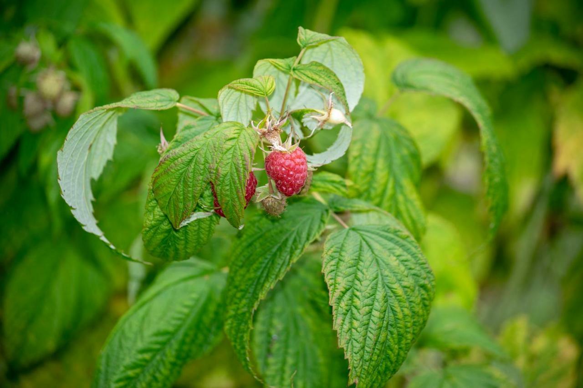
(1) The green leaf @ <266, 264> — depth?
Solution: approximately 30.1 centimeters
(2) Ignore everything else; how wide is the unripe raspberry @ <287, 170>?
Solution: approximately 1.9 centimeters
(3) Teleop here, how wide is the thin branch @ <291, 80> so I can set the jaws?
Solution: approximately 0.2 centimeters
